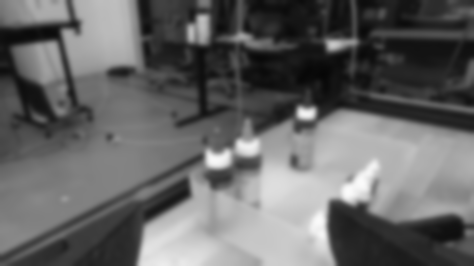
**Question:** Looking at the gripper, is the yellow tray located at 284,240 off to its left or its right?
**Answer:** right

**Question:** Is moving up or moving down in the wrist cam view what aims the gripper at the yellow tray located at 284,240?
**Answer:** down

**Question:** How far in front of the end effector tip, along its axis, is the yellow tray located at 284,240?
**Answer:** about 0.153 metres

